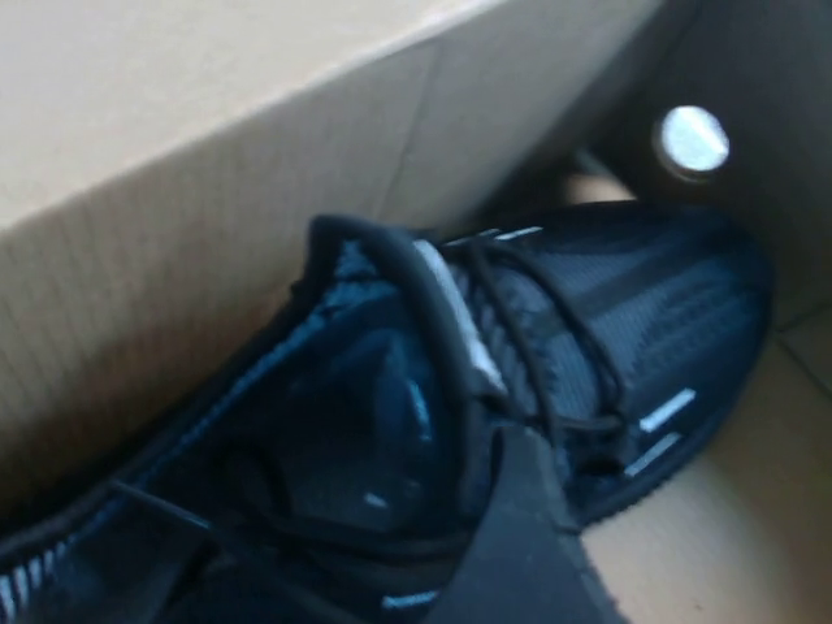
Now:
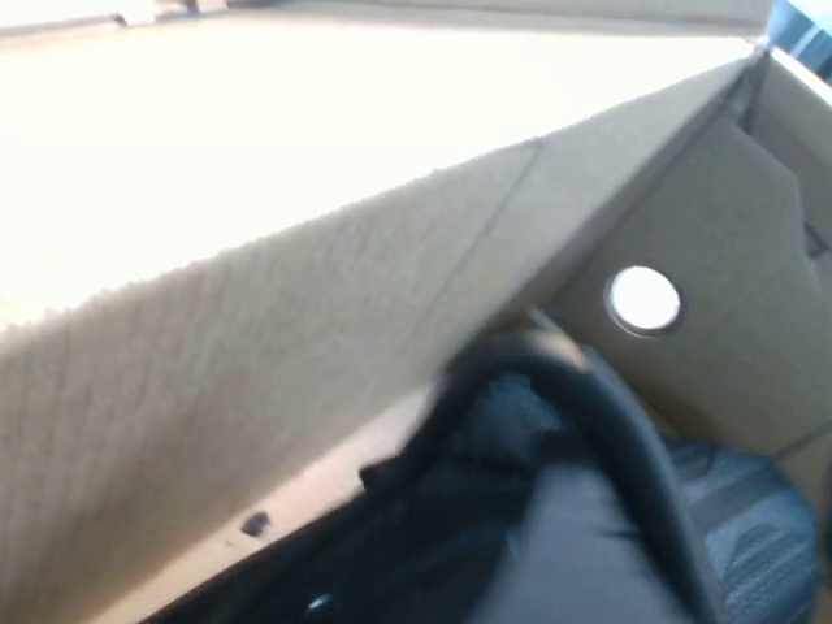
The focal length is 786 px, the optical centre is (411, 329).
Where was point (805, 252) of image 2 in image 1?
out of view
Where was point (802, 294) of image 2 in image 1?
out of view
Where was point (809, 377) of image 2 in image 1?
out of view
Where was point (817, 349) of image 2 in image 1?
out of view
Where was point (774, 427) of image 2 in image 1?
out of view
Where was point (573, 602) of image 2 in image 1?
on the gripper
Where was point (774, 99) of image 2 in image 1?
out of view
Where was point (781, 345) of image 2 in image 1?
out of view
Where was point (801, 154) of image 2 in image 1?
out of view
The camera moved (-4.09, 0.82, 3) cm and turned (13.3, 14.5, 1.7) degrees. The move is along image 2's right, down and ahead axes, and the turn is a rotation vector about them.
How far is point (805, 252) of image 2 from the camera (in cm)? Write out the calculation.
Match in image 1: out of view, so can't triangulate
Depth ≈ 24.9 cm
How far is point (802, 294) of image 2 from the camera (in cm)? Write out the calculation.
Match in image 1: out of view, so can't triangulate
Depth ≈ 25.5 cm
